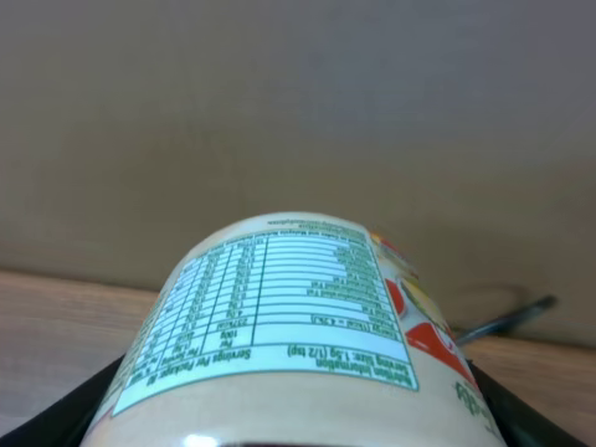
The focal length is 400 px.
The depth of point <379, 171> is 171 millimeters.
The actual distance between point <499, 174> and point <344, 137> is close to 63 millimeters.
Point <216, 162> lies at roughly 188 millimeters from the camera.
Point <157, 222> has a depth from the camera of 238 millimeters.
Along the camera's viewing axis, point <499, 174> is 159 millimeters out.
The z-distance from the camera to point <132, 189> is 218 millimeters.
